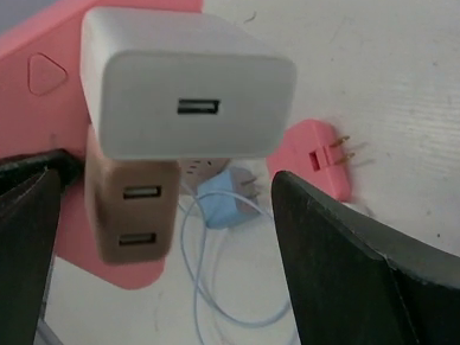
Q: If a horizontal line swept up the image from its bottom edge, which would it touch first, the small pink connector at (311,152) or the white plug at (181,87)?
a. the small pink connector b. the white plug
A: a
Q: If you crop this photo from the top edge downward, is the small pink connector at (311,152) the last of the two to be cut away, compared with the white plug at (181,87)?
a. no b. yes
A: b
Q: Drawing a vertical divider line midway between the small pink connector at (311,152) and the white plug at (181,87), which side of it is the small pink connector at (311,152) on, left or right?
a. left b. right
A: b
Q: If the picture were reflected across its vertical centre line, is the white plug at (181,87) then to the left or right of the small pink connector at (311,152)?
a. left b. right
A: b
